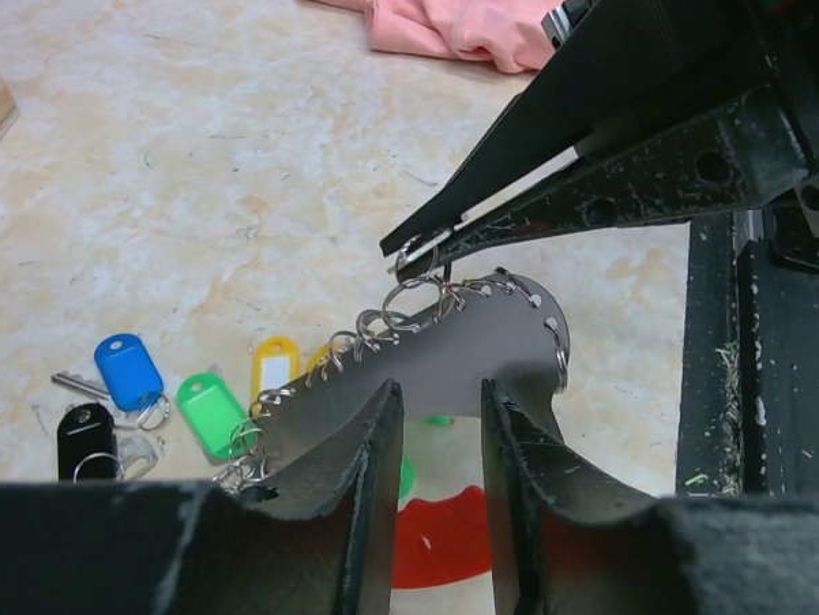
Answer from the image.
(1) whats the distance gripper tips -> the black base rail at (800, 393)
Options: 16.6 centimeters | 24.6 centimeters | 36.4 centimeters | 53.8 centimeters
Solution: 24.6 centimeters
